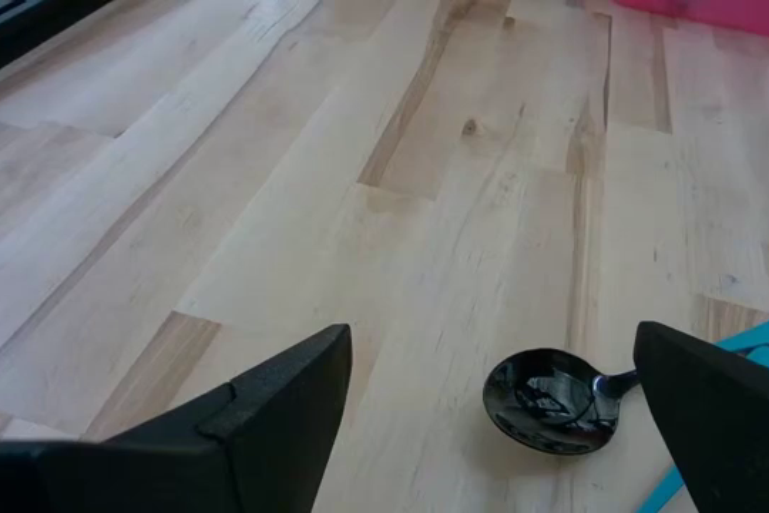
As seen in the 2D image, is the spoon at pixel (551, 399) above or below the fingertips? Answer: below
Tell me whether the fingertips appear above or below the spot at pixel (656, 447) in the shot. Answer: above
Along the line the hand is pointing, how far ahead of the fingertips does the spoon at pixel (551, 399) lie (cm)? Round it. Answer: 4 centimetres
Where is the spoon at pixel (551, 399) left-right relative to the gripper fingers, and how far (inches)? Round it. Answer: 1 inch right
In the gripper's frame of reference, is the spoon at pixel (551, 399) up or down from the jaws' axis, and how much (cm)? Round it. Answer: down by 4 centimetres
